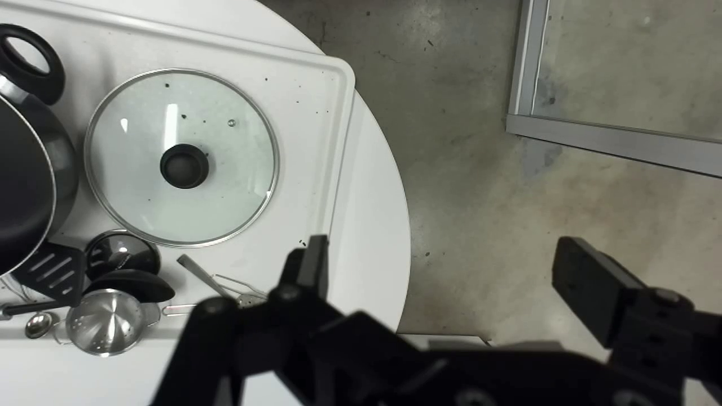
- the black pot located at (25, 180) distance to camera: 52 cm
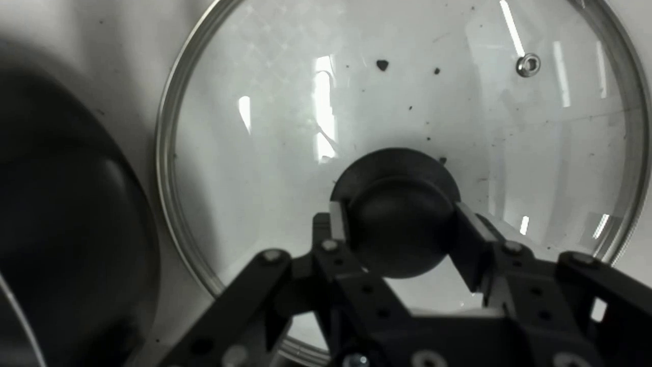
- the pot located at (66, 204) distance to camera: 15 cm
